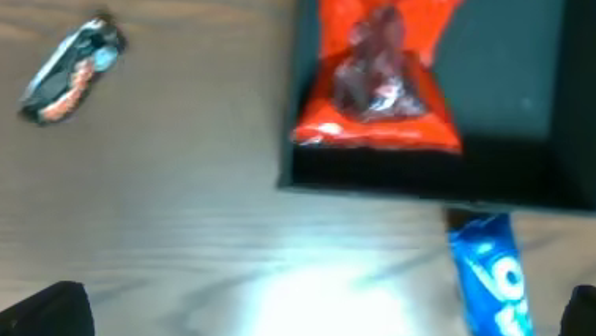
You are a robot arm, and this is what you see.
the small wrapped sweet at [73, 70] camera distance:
34.3cm.
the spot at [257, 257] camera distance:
38.6cm.
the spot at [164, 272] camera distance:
38.6cm.
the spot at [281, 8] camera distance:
36.1cm.
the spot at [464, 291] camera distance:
36.5cm.
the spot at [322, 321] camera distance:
39.3cm.
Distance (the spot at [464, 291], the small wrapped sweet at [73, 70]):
30.8cm.
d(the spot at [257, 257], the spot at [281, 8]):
18.2cm.
